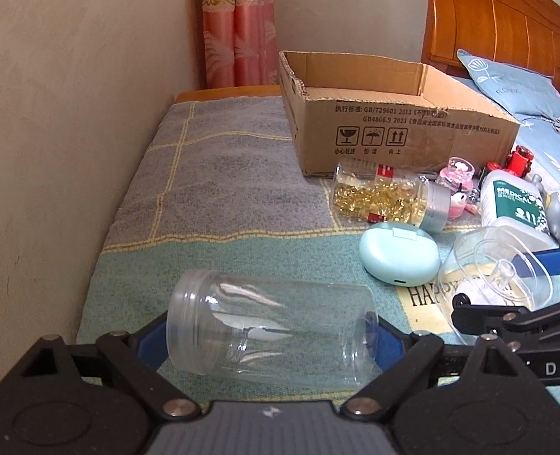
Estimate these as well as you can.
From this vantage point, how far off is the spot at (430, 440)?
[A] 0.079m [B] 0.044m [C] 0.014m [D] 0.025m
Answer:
[B] 0.044m
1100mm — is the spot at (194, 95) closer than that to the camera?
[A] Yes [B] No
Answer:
[A] Yes
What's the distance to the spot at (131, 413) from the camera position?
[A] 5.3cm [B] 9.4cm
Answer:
[A] 5.3cm
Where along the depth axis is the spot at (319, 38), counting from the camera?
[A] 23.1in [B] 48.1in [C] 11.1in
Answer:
[B] 48.1in
